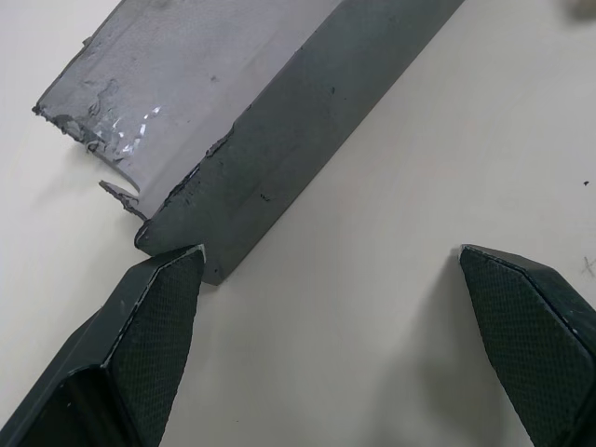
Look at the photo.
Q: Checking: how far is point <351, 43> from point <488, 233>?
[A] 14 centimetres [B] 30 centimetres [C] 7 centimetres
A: [C] 7 centimetres
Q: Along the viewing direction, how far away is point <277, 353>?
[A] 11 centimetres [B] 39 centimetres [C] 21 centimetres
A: [A] 11 centimetres
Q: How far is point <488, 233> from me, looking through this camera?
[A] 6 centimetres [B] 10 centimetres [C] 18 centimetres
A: [B] 10 centimetres
